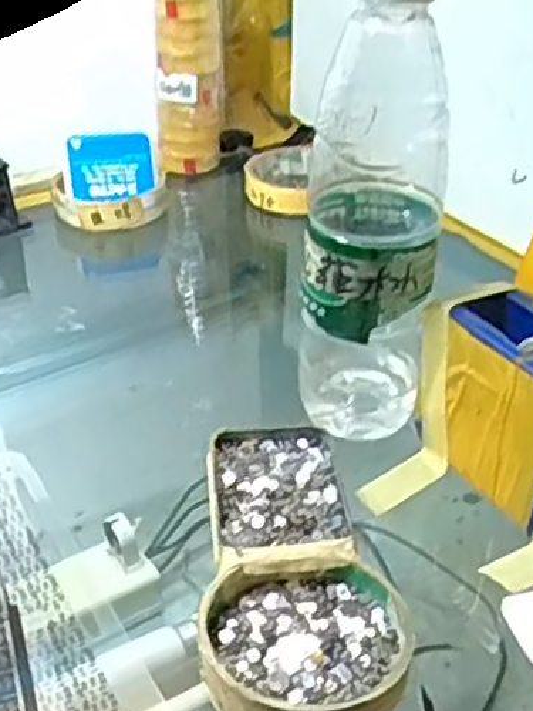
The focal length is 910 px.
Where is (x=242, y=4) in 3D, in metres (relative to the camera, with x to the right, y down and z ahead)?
(-0.020, -0.301, 0.831)

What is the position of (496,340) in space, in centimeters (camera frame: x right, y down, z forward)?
(10.3, -0.6, 40.7)

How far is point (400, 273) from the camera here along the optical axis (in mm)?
418

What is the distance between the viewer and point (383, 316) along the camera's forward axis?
0.43m

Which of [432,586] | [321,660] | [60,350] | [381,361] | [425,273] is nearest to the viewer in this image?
[321,660]

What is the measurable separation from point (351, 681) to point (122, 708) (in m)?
0.09

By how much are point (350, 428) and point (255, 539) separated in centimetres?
11.1

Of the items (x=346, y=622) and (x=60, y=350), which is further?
(x=60, y=350)

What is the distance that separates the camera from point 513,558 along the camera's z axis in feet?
1.33

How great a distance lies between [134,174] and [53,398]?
0.668 feet

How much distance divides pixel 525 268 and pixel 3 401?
444 mm

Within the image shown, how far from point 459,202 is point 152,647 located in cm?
45.3

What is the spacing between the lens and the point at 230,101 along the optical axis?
0.86 metres

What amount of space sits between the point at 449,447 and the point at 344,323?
81mm

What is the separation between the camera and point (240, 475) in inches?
17.01

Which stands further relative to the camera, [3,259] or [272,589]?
[3,259]

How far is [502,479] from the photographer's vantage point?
16.46 inches

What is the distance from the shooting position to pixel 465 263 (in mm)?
681

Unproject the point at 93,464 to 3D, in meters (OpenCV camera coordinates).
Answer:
(-0.136, 0.086, 0.719)

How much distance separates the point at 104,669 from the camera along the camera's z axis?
13.80 inches

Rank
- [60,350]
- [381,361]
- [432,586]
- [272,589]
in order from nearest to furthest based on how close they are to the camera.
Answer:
[272,589]
[381,361]
[432,586]
[60,350]

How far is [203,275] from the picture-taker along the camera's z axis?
846mm

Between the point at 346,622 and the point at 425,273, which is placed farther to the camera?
the point at 425,273
